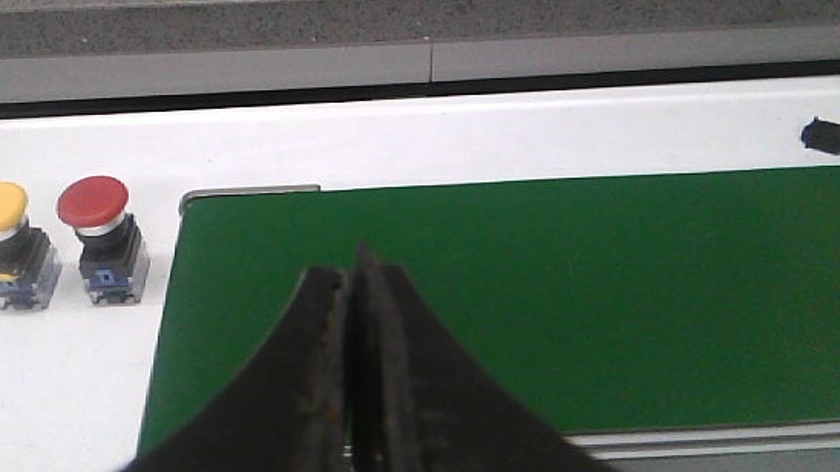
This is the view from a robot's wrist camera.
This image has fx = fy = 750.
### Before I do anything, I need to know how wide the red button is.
3.7 cm

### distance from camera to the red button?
41.8 cm

